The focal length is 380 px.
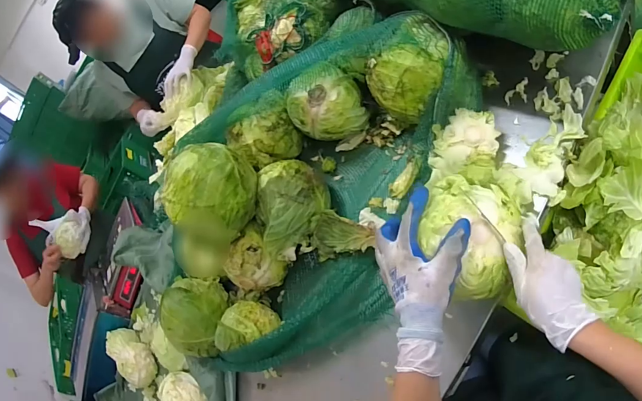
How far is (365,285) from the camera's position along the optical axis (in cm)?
58.5

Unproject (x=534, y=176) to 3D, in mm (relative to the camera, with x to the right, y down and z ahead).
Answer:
(302, -34, 472)

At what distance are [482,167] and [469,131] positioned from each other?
0.271 ft

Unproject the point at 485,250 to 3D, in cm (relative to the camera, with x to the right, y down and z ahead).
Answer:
(18.0, 5.7, 38.4)

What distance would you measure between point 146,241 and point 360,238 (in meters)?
0.78

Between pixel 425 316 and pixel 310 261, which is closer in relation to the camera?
pixel 425 316

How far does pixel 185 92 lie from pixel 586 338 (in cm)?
119.9

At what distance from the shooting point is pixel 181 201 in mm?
570

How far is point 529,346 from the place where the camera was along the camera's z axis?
1.583ft

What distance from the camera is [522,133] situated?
1.686ft

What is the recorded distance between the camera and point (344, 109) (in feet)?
2.17

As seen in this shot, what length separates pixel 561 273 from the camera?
13.14 inches

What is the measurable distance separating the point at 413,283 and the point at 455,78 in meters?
0.32

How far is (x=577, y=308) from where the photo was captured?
32.0 centimetres

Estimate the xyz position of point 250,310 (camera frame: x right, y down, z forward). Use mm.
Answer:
(-135, 192, 649)

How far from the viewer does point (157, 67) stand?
4.037ft

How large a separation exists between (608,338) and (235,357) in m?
0.58

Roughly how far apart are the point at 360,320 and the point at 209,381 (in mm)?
410

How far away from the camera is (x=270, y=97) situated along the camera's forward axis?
29.09 inches
